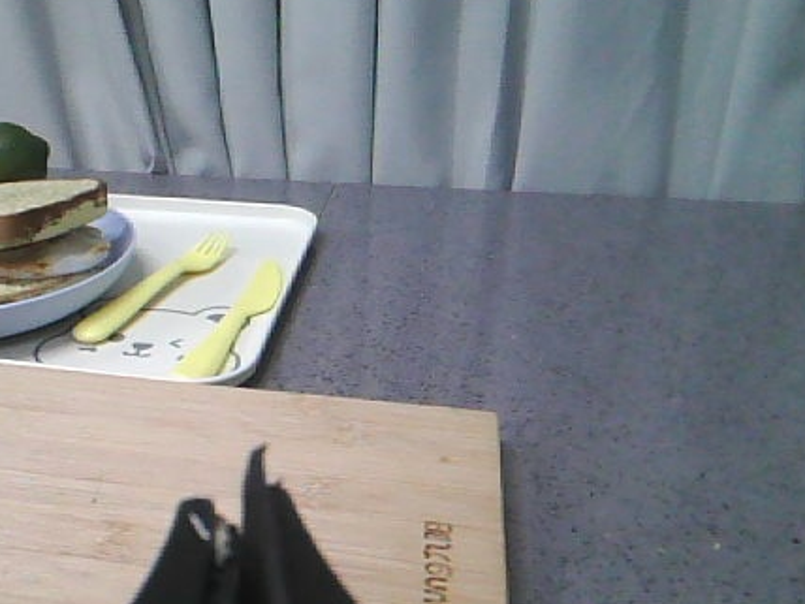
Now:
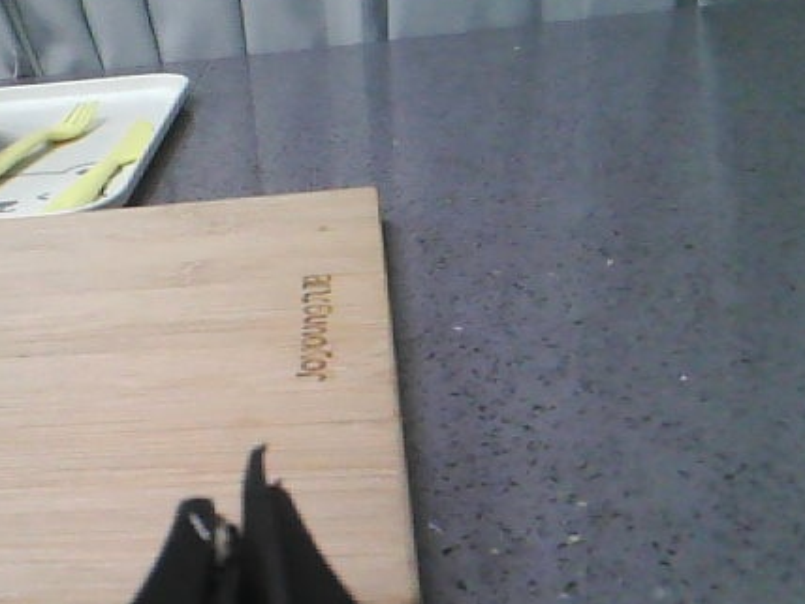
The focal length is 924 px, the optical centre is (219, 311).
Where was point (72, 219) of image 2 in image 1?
[208, 393]
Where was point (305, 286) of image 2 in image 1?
[427, 535]
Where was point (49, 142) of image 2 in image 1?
[183, 273]
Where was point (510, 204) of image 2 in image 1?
[624, 444]
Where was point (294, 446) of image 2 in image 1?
out of view
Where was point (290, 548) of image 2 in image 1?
on the gripper
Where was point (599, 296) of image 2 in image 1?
[704, 588]
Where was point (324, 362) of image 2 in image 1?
out of view
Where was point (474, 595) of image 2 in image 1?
out of view
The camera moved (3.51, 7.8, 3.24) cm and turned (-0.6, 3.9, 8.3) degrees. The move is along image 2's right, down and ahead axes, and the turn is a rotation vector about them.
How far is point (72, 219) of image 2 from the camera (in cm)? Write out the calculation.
Same point in image 1: (208, 393)
Lens distortion: small
Without the rotation = (208, 393) rotated by (0.6, -3.9, -8.3) degrees = (157, 389)
Disparity in y = 389 - 219 = 170 px
Pixels from centre = 389 - 311 = 78 px
Depth = (focal length * move down - pixels from centre * move ahead) / disparity = (924 * 7.8 - 78 * 3.24) / 170 = (7207.2 - 252.72) / 170 = 6954.48 / 170 = 40.9 cm
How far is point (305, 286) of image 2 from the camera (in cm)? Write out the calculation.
Same point in image 1: (427, 535)
Lens distortion: small
Without the rotation = (427, 535) rotated by (0.6, -3.9, -8.3) degrees = (390, 494)
Disparity in y = 494 - 286 = 208 px
Pixels from centre = 494 - 311 = 183 px
Depth = (focal length * move down - pixels from centre * move ahead) / disparity = (924 * 7.8 - 183 * 3.24) / 208 = (7207.2 - 592.92) / 208 = 6614.28 / 208 = 31.8 cm
